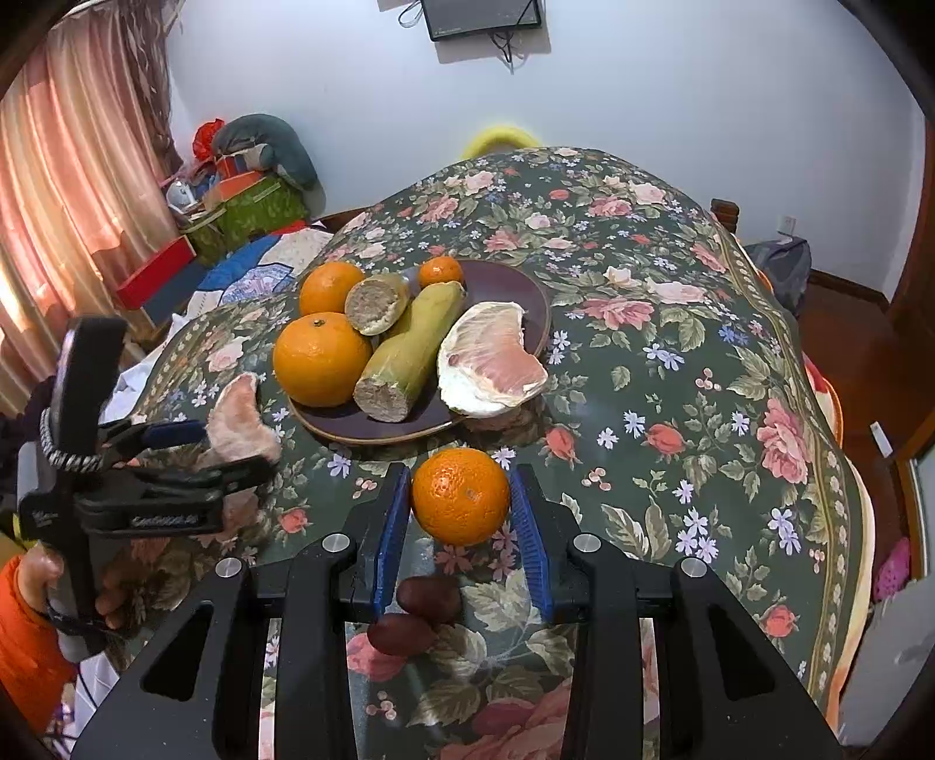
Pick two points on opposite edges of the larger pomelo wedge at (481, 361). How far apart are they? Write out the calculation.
Physical span: about 4.8 cm
Edge pixels: (438, 378), (523, 346)
Span in pixels = sqrt((523 - 438)^2 + (378 - 346)^2) = 91 px
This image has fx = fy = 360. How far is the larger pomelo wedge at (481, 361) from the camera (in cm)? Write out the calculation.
Distance = focal length * physical span / span in pixels = 360 * 4.8 / 91 = 19.0 cm
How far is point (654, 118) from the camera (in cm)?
88.2
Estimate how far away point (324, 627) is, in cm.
5.2
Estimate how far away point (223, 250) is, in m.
1.32
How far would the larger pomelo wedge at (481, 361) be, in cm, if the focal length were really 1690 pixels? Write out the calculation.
Distance = focal length * physical span / span in pixels = 1690 * 4.8 / 91 = 89.1 cm
